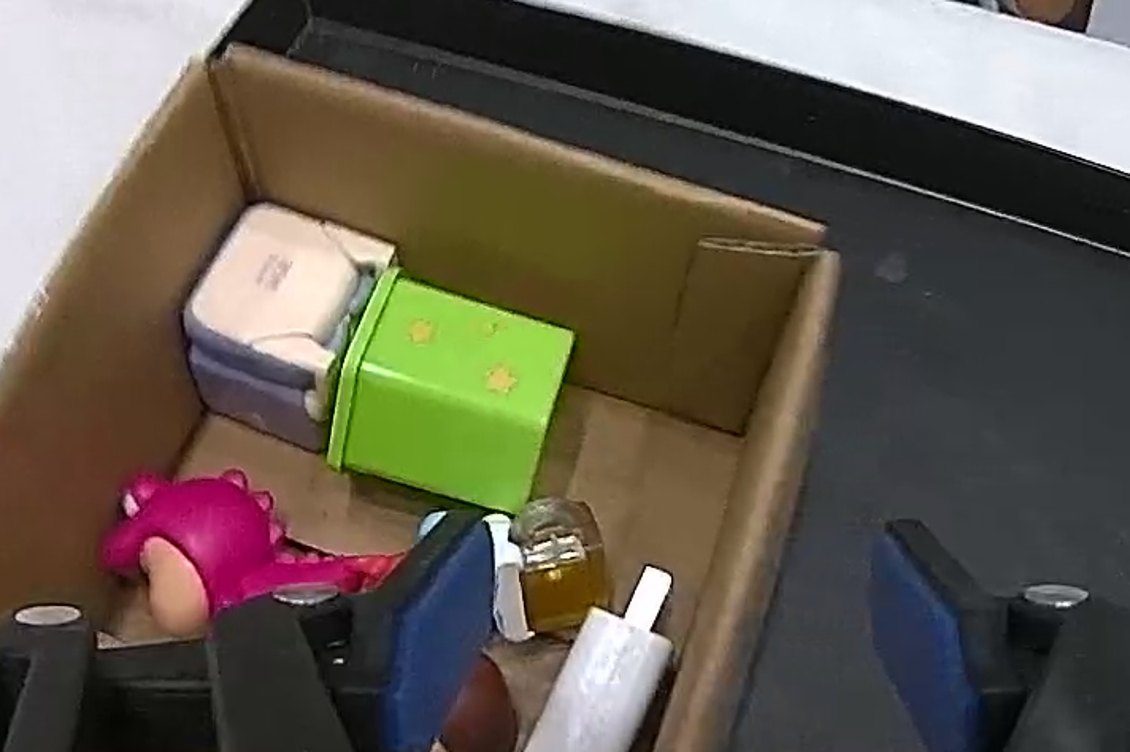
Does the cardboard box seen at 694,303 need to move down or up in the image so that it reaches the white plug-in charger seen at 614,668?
Down
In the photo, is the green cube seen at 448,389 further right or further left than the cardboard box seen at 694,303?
Left
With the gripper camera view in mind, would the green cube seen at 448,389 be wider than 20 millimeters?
Yes
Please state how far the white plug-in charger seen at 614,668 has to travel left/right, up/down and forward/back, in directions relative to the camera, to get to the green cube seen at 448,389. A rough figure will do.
40 millimeters to the left, 59 millimeters up, 24 millimeters forward
